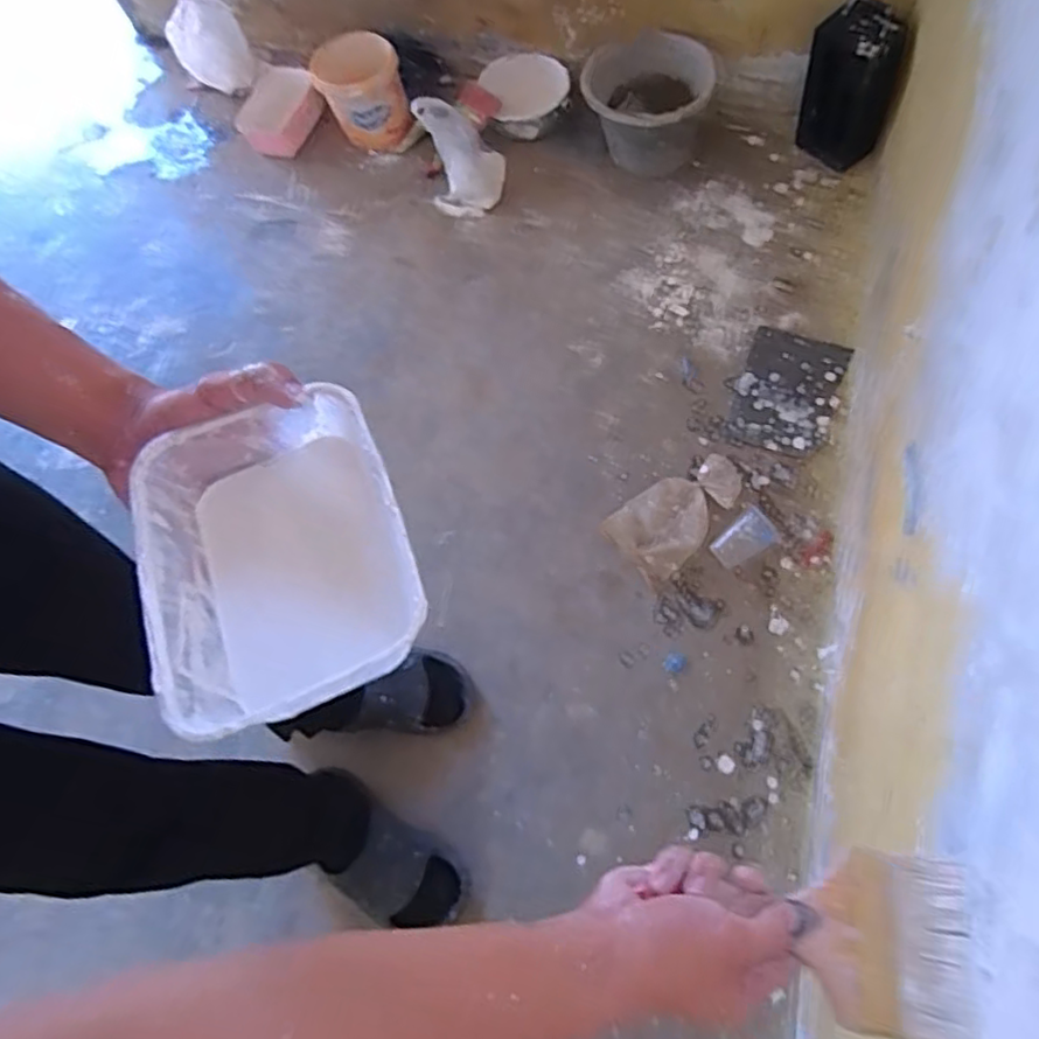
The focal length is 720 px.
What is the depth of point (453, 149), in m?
1.32
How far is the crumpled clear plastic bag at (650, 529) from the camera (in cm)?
112.8
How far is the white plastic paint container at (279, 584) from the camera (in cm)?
38.0
